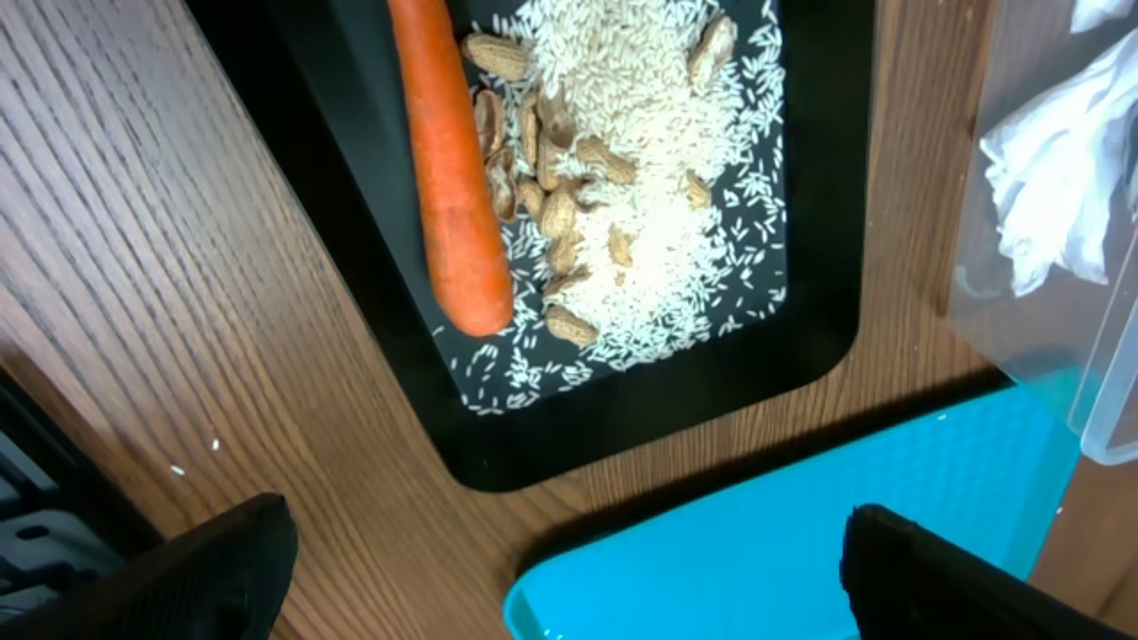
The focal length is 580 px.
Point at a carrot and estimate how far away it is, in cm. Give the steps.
Pixel: (468, 265)
Opposite edges: (416, 172), (481, 159)
Size in pixels = √((481 − 416)² + (172 − 159)²) = 66 px
Real size ≈ 2.2 cm
Distance = focal length × real size ÷ size in pixels = 580 × 2.2 ÷ 66 = 19.3 cm
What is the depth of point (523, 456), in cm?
26.6
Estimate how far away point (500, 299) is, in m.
0.216
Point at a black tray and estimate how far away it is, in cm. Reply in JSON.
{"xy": [511, 450], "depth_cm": 26.9}
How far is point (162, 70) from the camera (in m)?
0.178
